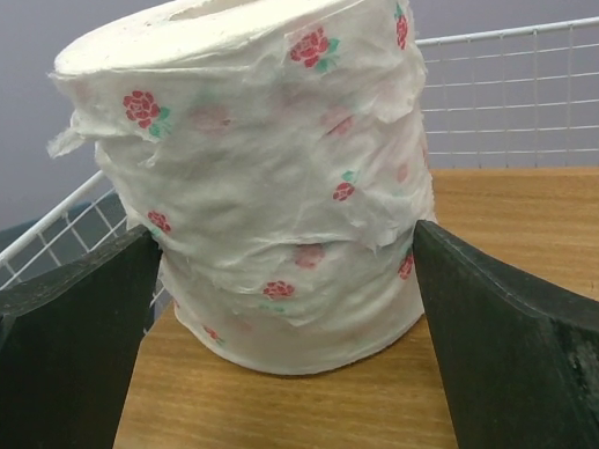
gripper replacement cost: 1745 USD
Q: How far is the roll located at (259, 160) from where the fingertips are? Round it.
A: 5 cm
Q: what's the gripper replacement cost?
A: It's 1745 USD.
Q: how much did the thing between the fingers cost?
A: Can't tell from a photo.
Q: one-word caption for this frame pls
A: Grasp
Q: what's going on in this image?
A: Two dark gripper fingers are on either side of a white paper roll with a red flower print, above a brown wood-look surface with white wire mesh behind it.
